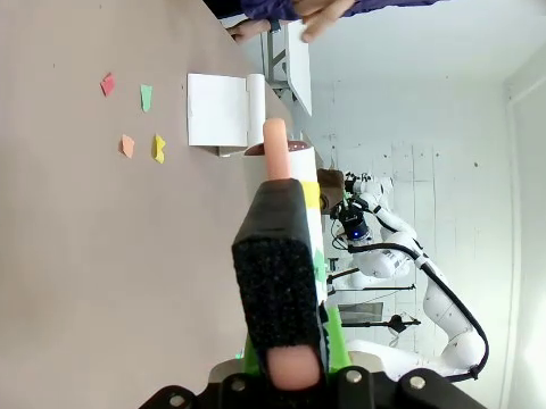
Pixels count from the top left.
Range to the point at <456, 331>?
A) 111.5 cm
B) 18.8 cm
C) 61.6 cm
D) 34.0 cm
A

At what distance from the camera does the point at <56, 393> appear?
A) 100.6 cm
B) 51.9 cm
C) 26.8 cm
C

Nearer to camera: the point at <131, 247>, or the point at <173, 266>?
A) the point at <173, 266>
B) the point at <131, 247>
B

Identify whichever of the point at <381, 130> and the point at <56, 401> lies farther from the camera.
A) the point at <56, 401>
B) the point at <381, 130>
B

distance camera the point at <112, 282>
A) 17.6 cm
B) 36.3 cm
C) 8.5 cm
B

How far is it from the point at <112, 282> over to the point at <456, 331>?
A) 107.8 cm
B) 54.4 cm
A

